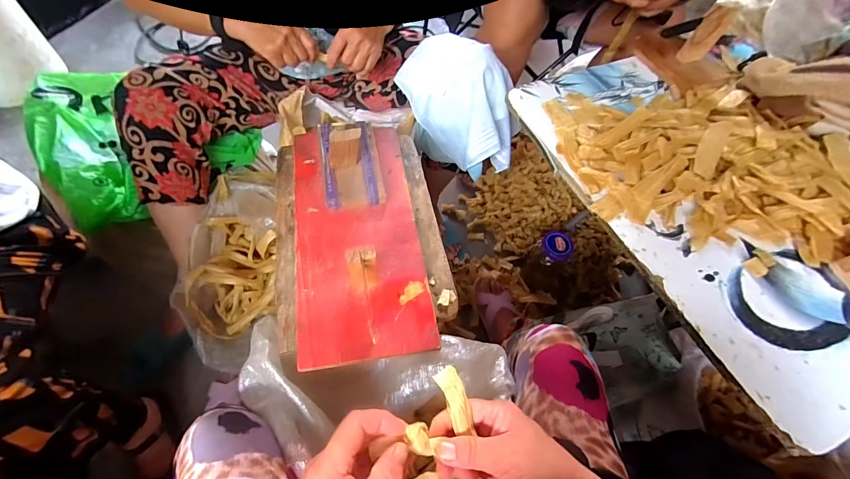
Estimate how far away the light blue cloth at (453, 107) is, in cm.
77.2
